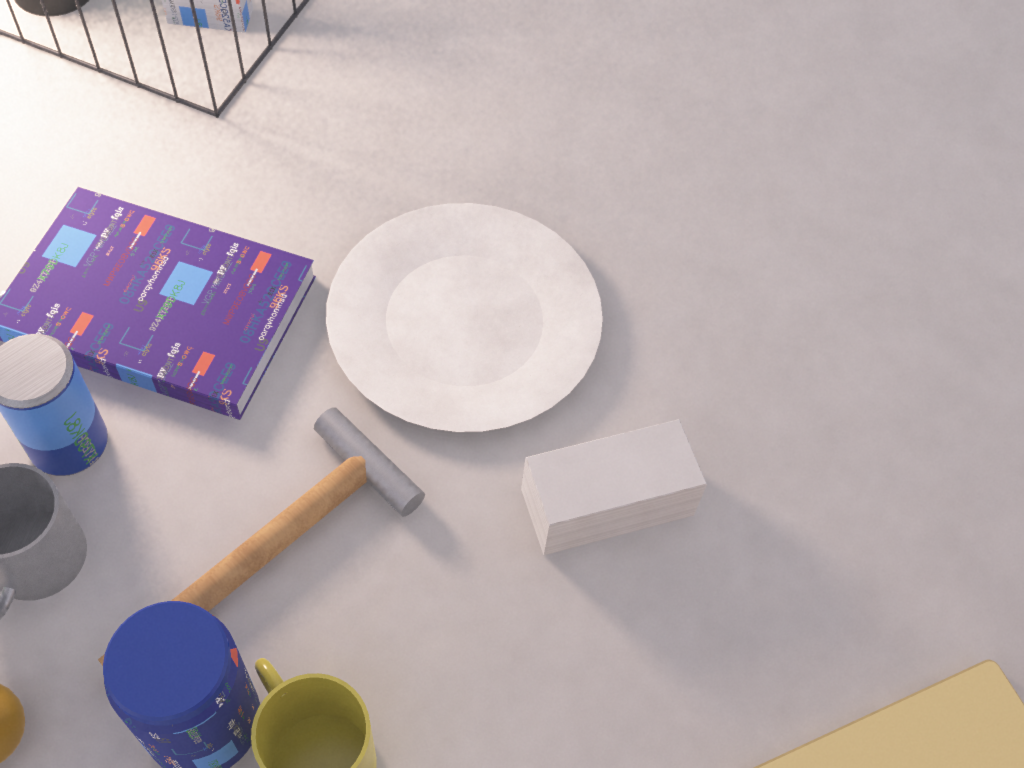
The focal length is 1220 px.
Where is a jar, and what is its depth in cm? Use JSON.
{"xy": [181, 686], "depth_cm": 77.9}
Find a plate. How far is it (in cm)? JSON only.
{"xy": [464, 317], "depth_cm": 110.8}
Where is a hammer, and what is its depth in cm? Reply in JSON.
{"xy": [309, 509], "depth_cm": 98.0}
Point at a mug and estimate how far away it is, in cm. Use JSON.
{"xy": [310, 723], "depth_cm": 91.3}
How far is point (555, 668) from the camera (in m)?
0.948
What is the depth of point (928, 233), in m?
1.191
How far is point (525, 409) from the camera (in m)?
1.049
